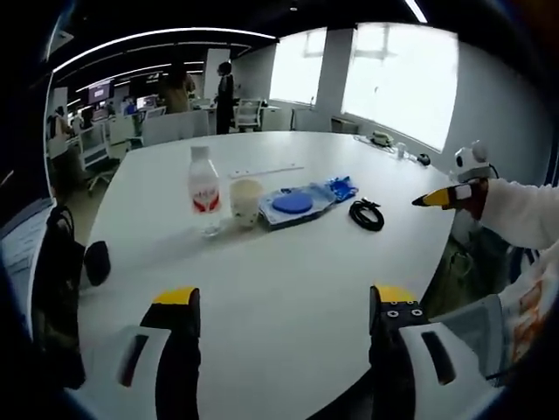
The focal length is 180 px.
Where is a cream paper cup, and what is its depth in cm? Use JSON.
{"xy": [244, 201], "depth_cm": 33.6}
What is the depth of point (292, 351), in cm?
18.6
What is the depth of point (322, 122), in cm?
169.4
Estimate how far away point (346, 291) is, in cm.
27.5
